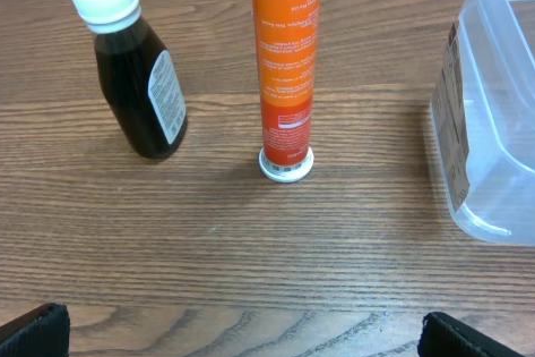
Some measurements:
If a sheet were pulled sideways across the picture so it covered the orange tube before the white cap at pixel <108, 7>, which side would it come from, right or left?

right

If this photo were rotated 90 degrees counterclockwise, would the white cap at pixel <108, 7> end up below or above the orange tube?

below

